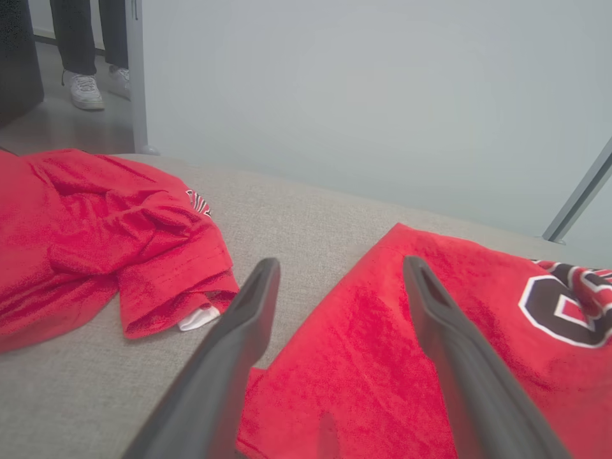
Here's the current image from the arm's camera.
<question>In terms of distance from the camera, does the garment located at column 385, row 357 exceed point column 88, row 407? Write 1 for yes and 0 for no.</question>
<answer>1</answer>
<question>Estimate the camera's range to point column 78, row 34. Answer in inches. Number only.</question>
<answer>51.3</answer>
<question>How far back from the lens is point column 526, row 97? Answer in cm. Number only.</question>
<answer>56.6</answer>
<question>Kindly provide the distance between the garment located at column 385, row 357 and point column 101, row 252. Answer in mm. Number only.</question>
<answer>174</answer>
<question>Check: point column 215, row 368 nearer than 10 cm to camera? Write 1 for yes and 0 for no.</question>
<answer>1</answer>
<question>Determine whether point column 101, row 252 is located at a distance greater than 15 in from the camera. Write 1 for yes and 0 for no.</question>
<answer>0</answer>
